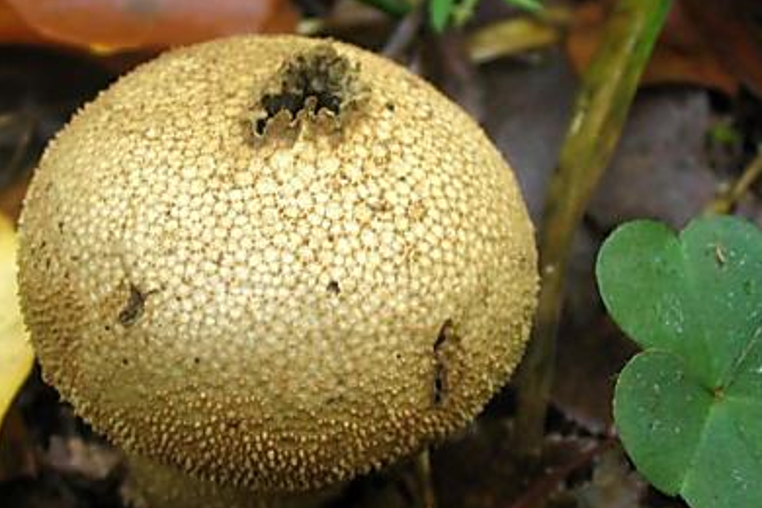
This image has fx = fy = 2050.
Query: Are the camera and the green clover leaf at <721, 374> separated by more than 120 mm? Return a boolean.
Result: True
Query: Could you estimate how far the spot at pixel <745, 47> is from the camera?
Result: Roughly 196 mm
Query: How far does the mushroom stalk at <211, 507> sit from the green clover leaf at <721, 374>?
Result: Roughly 43 mm
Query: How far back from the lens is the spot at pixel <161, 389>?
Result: Roughly 146 mm
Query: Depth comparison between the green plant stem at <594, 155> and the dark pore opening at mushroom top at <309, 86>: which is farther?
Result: The green plant stem
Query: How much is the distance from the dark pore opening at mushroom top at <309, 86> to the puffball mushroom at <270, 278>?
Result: Roughly 16 mm
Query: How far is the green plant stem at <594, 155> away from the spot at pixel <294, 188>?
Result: Roughly 43 mm
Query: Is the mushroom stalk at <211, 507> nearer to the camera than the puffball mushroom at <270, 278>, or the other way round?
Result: The puffball mushroom
